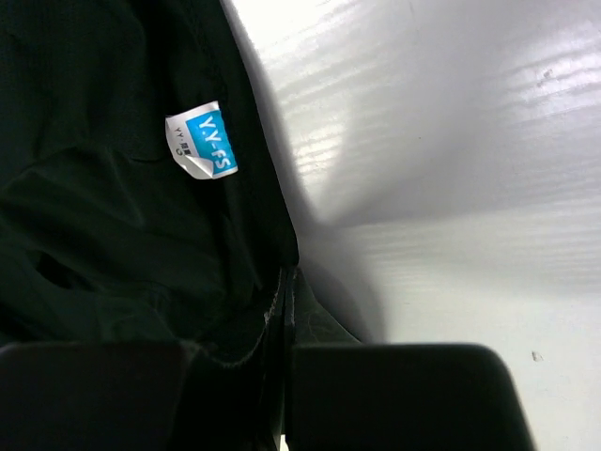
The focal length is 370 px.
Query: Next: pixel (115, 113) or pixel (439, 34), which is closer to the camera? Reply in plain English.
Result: Checking pixel (115, 113) against pixel (439, 34), the one with less depth is pixel (439, 34).
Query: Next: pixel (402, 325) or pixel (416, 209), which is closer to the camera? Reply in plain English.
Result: Checking pixel (402, 325) against pixel (416, 209), the one with less depth is pixel (416, 209).
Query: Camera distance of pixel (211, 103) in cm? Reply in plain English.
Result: Relative to the camera, pixel (211, 103) sits at a depth of 13.7 centimeters.
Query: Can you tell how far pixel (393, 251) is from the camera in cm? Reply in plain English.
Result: The scene depth at pixel (393, 251) is 15.6 centimeters.
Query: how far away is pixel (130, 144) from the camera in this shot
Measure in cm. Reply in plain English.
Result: From the viewpoint of this photo, pixel (130, 144) is 15.6 centimeters away.
